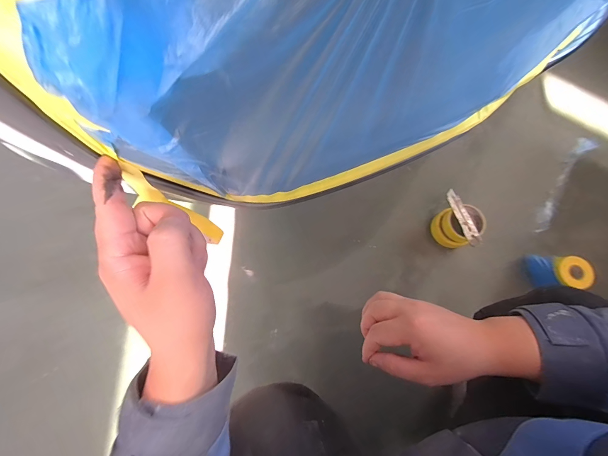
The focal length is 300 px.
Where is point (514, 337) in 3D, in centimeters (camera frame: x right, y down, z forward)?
(20.6, 10.7, 28.9)

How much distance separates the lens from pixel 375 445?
585 millimetres

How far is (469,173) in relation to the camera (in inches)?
31.74

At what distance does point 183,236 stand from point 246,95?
0.307 feet

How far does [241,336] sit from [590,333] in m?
0.58

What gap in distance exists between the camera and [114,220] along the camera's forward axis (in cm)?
18.8

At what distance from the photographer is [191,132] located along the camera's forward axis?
18.7 centimetres

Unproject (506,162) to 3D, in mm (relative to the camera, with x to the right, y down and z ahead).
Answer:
(548, -177, 800)

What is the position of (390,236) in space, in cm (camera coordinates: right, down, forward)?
(22.0, 2.2, 75.0)

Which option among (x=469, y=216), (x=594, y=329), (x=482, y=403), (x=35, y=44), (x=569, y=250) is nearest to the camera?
(x=35, y=44)

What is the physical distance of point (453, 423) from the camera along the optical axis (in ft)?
1.94

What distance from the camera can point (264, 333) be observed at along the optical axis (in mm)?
688

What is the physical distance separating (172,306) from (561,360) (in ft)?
1.11

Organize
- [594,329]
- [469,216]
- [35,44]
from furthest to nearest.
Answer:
[469,216] → [594,329] → [35,44]

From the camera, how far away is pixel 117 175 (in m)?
0.21

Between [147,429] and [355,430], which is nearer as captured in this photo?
[147,429]

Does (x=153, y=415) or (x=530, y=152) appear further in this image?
(x=530, y=152)

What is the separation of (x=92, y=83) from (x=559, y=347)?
1.286 ft

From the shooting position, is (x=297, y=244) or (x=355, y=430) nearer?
(x=355, y=430)

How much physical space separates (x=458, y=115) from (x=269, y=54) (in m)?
0.21

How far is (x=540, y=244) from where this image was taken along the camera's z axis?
768 millimetres

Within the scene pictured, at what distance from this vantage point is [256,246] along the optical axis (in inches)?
31.19

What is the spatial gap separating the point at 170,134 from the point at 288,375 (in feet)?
1.99
